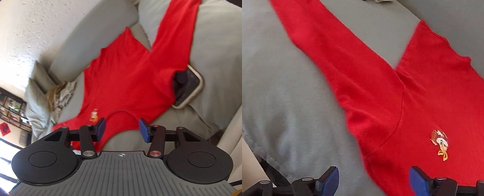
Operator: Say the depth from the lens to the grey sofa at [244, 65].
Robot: 7.7 in
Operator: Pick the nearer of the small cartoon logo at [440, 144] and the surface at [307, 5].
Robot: The small cartoon logo at [440, 144]
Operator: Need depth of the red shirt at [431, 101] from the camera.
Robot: 12.7 in
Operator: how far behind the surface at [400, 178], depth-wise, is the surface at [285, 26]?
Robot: 2.0 in
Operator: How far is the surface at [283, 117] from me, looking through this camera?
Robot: 7.6 in
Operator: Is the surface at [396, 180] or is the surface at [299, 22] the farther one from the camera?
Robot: The surface at [299, 22]
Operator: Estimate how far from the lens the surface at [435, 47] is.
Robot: 19.4 in
